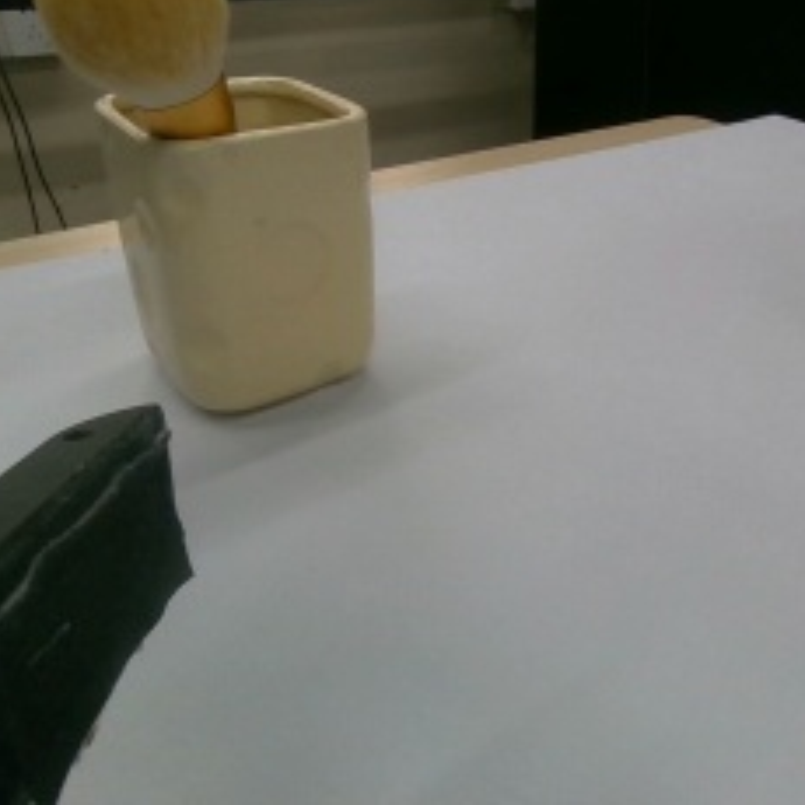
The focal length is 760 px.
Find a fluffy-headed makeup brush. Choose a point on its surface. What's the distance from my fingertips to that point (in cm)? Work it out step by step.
Where the fingertips would meet: pixel (510, 435), depth ~ 11.4 cm
Fluffy-headed makeup brush: pixel (131, 15), depth ~ 18.8 cm
Ahead = object depth - fingertip depth = 18.8 - 11.4 = 7.4 cm
Right of the fingertips ~ -8.8 cm
Down from the fingertips ~ -10.0 cm
Distance = sqrt(ahead**2 + right**2 + down**2) = sqrt(7.4**2 + (-8.8)**2 + (-10.0)**2) = 15.2 cm
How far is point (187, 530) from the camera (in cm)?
24.8
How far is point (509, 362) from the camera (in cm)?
33.8
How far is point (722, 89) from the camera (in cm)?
135.6
